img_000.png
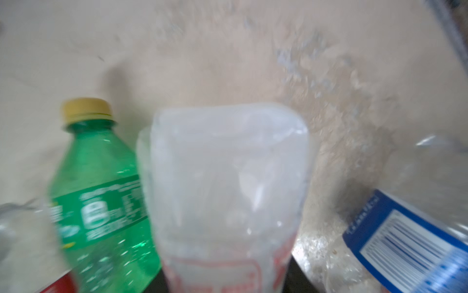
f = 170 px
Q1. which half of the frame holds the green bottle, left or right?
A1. left

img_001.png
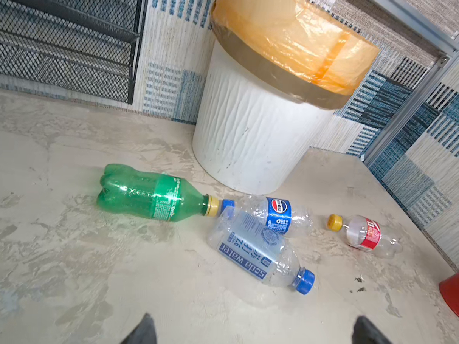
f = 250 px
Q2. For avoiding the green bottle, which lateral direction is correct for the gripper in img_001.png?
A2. right

